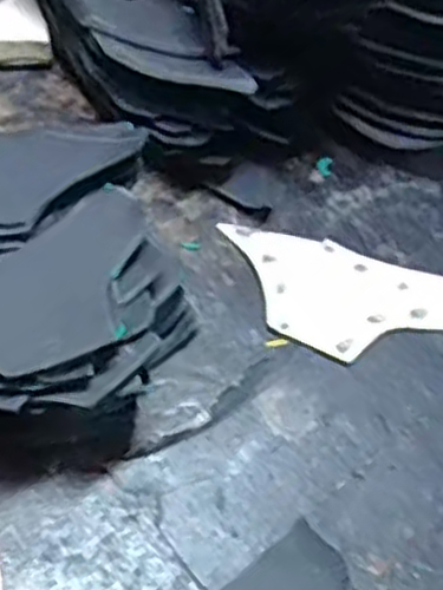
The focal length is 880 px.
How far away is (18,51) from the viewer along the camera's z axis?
1.927ft

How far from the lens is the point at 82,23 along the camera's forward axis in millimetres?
536

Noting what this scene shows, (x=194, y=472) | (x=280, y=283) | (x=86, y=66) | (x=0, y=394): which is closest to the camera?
(x=0, y=394)

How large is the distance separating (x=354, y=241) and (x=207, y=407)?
15.4 centimetres

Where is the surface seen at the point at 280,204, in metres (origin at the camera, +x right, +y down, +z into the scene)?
(0.035, -0.054, 0.544)

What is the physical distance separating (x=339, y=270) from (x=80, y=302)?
0.174 m

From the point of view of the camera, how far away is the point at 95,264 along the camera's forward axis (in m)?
0.416

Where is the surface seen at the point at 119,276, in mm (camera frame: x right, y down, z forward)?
(-48, -8, 415)

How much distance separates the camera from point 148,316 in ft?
1.333

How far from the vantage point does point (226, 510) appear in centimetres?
40.4

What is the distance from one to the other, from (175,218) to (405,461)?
7.70 inches

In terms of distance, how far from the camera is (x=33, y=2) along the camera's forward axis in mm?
606

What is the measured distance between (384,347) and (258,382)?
75mm

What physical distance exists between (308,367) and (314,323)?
2.8 centimetres

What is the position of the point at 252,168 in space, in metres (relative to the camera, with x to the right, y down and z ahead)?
(0.018, -0.078, 0.557)

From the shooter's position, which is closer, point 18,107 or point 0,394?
point 0,394

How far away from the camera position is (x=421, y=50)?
1.801 ft

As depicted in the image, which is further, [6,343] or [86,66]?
[86,66]

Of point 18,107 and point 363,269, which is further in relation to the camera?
point 18,107

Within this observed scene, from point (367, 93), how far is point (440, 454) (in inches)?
9.53

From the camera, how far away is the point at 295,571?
0.379 meters

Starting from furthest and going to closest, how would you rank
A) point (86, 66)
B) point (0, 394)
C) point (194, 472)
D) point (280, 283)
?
point (86, 66)
point (280, 283)
point (194, 472)
point (0, 394)

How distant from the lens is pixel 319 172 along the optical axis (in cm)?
56.7
